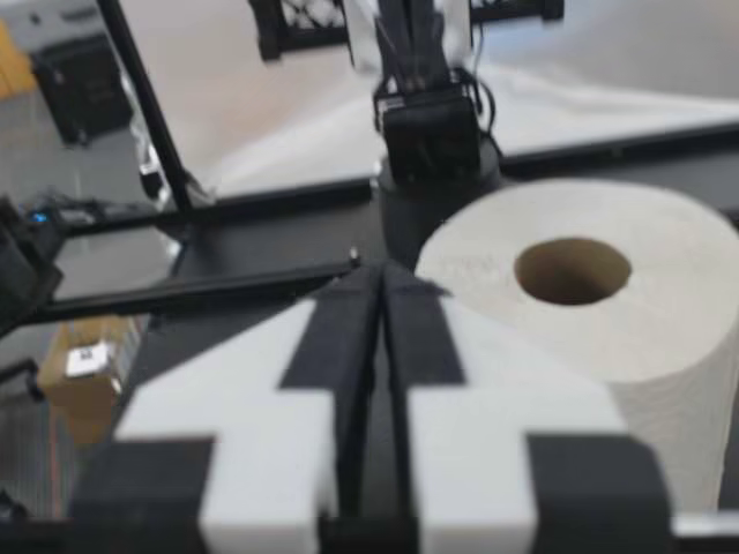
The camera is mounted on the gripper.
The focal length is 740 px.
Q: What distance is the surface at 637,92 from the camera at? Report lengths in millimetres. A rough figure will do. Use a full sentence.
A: From where the picture was taken, the surface at 637,92 is about 905 millimetres away.
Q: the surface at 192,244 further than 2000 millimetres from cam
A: No.
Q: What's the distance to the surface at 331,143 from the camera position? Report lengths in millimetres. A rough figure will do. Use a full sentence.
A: The camera is separated from the surface at 331,143 by 943 millimetres.
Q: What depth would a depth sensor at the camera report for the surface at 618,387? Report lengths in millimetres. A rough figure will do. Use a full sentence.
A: Relative to the camera, the surface at 618,387 sits at a depth of 250 millimetres.
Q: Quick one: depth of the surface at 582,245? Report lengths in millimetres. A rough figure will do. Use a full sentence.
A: From where the picture was taken, the surface at 582,245 is about 315 millimetres away.
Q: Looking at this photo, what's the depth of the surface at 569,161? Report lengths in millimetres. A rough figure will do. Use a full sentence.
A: Seen from the camera, the surface at 569,161 lies at a depth of 891 millimetres.
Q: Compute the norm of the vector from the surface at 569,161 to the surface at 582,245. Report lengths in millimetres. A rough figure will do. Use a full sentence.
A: Taking depth into account, the surface at 569,161 and the surface at 582,245 are 612 millimetres apart.
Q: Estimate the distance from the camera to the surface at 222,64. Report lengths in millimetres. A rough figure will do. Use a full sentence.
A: From where the picture was taken, the surface at 222,64 is about 866 millimetres away.
